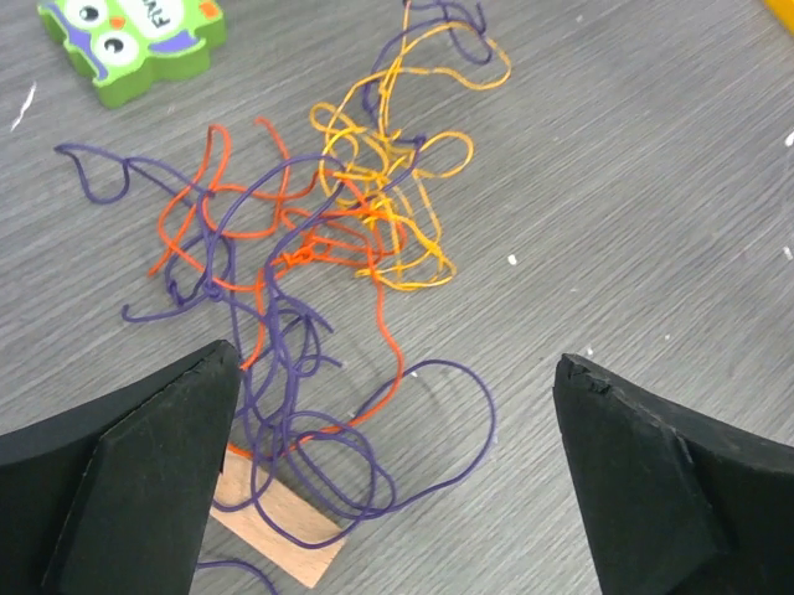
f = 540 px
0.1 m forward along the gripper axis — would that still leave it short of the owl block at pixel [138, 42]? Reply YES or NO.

YES.

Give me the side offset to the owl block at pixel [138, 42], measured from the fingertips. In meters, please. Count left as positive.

0.118

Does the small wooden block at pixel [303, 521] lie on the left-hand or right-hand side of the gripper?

left

